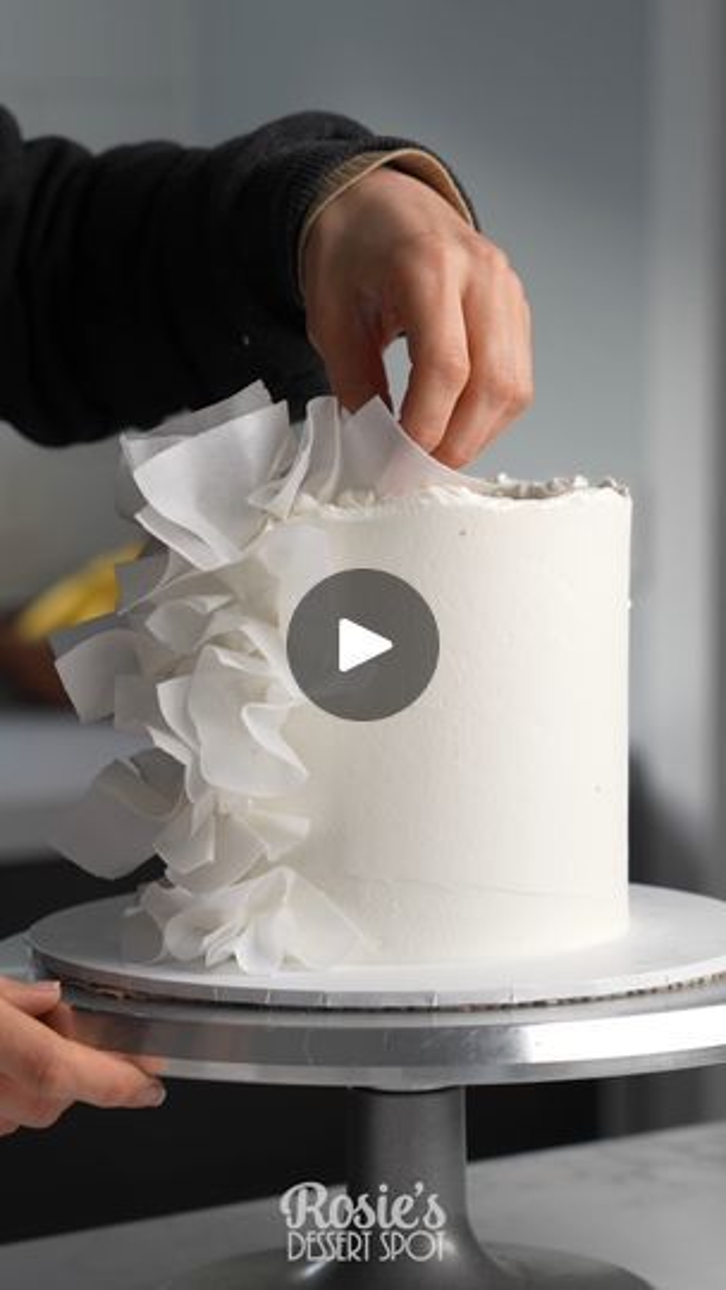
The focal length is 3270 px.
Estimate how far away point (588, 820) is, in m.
1.258
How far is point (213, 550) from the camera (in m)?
1.220
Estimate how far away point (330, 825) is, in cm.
123.2
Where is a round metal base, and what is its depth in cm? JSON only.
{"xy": [471, 1279], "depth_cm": 127.9}
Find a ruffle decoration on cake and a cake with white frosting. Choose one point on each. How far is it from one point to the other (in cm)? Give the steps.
Ruffle decoration on cake: pixel (220, 674), depth ≈ 120.9 cm
Cake with white frosting: pixel (335, 787), depth ≈ 123.0 cm
Offset in the image plane ≈ 6.0 cm
Depth offset = 123.0 − 120.9 = 2.1 cm
Straight-line distance = √(offset in the image plane² + depth offset²) = √(6.0² + 2.1²) = 6.4 cm
